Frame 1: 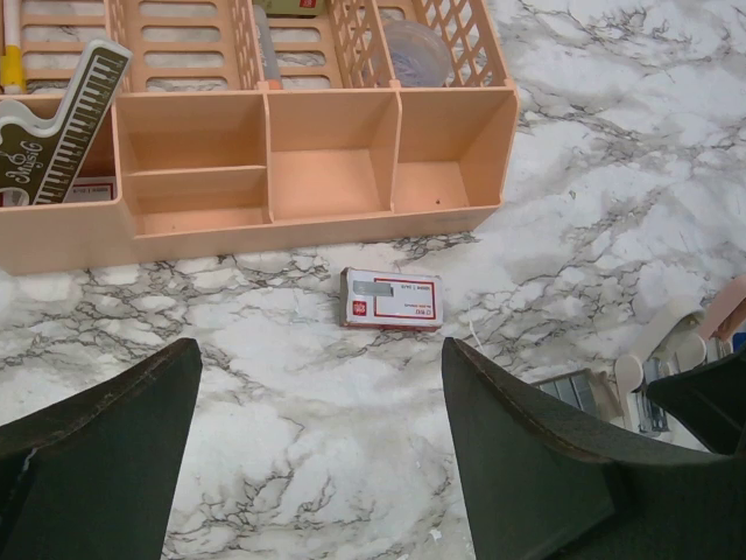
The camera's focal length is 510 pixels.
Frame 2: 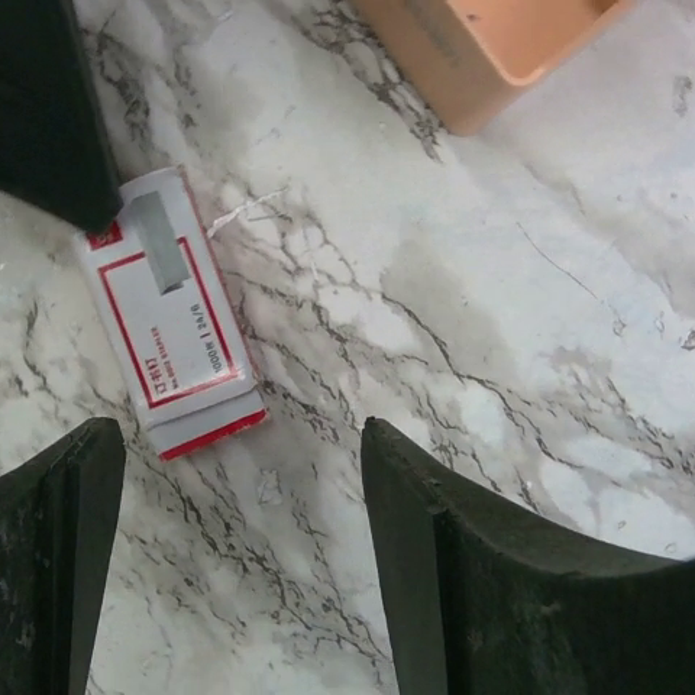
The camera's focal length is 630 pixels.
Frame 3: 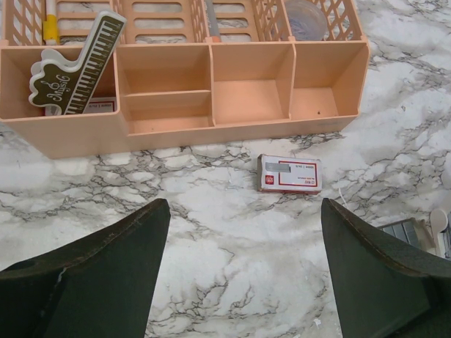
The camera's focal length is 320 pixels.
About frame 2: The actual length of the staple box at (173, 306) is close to 0.08 meters.
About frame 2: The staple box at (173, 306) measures 0.04 meters across.
